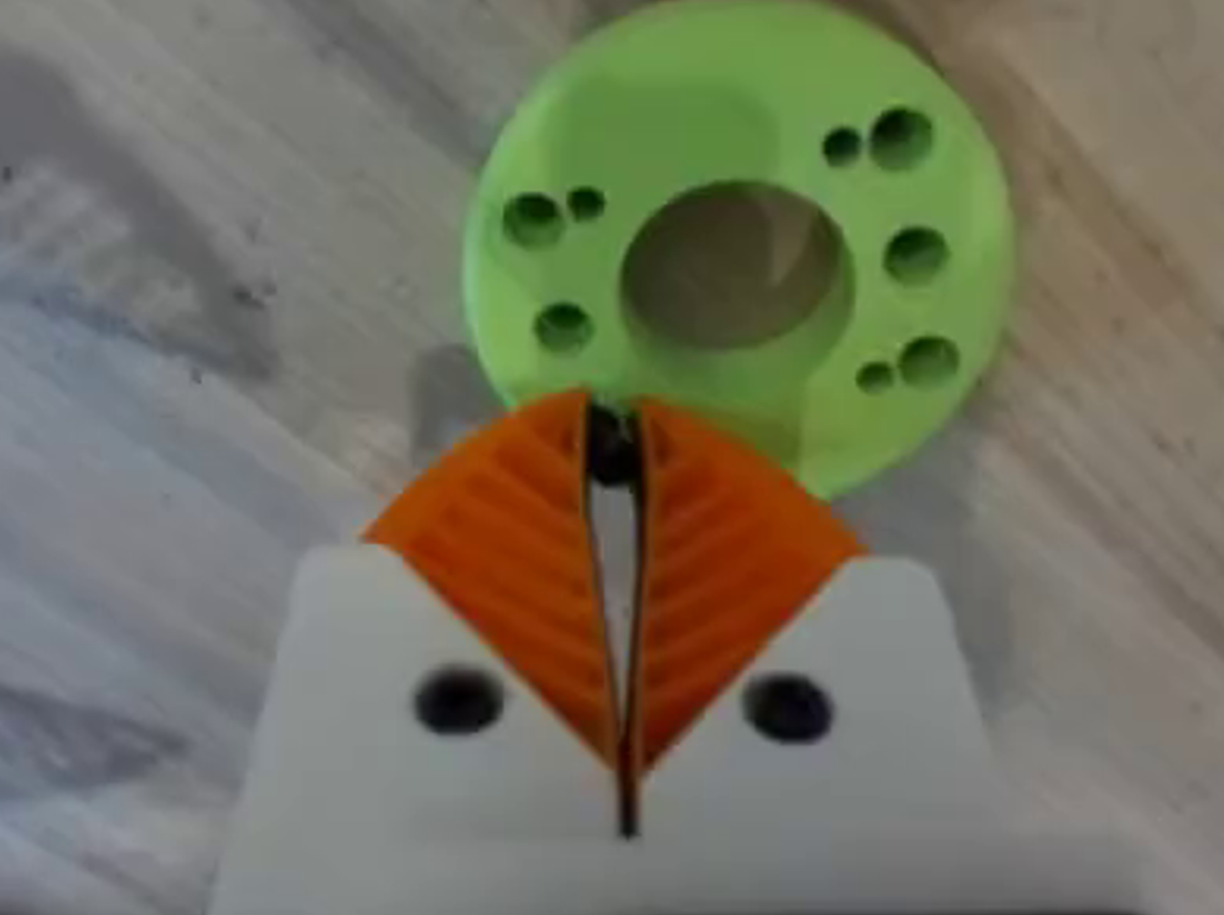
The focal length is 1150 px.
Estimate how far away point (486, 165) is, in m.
0.196
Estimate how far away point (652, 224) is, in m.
0.199
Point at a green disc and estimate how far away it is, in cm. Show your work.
Location: (737, 86)
Opposite edges: (494, 152), (1006, 305)
Size in the image = √((1006 - 494)² + (305 - 152)²) = 534 px
True size ≈ 8.5 cm
Distance = focal length · true size / size in the image = 1150 · 8.5 / 534 = 18.3 cm
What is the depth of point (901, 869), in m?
0.104
